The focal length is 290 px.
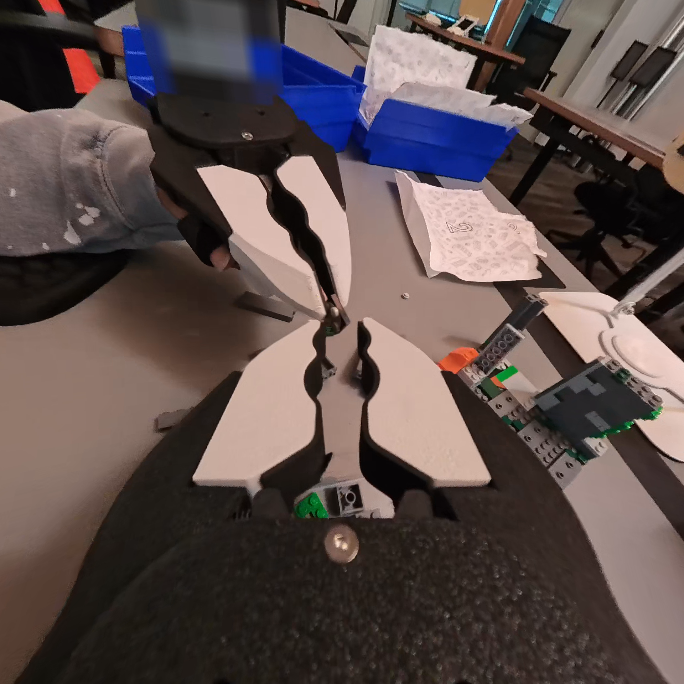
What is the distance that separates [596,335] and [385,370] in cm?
40.7

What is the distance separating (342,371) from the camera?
0.815 ft

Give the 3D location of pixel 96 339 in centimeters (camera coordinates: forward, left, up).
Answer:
(21.6, 18.5, 0.2)

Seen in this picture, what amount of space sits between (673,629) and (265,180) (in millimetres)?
384

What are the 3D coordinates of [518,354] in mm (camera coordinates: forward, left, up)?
(313, -193, -13)

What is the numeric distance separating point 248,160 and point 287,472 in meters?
0.16

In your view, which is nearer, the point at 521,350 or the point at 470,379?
the point at 470,379

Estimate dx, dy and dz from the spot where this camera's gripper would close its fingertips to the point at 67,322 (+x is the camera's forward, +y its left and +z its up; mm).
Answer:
(75, 210, 7)

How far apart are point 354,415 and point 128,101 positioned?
2.084 feet

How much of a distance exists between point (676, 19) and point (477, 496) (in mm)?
5852

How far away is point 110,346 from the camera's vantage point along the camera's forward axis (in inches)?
8.47

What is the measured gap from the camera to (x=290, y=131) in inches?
6.33

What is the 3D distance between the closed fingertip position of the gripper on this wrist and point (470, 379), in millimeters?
151

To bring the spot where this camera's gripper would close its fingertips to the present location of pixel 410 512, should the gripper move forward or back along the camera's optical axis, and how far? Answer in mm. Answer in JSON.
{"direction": "back", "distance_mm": 87}

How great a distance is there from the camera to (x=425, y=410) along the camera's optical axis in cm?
8.1

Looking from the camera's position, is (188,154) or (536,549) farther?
(188,154)

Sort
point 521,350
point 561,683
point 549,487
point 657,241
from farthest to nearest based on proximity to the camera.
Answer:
point 657,241 → point 521,350 → point 549,487 → point 561,683

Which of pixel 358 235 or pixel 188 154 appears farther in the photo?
pixel 358 235

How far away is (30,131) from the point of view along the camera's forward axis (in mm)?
189

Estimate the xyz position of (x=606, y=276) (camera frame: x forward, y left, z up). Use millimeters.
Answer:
(2096, -1935, 475)

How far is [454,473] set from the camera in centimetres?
6.5

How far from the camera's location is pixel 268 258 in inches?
5.13

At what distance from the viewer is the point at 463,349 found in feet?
0.82

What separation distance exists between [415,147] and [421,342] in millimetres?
438

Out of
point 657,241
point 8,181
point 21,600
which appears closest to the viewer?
point 21,600

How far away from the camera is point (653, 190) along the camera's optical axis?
1.21 meters

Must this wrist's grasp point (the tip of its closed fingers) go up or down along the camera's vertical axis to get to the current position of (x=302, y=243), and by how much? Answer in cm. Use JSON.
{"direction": "up", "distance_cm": 4.4}
